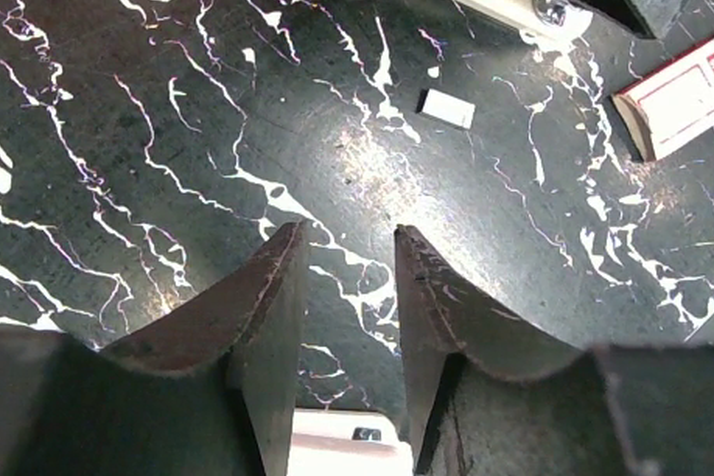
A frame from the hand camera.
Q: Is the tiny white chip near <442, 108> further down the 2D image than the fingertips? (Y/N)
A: N.
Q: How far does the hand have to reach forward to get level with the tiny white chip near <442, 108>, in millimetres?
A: 131 millimeters.
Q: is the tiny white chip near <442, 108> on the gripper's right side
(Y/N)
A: Y.
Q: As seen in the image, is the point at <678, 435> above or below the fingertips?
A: Below.
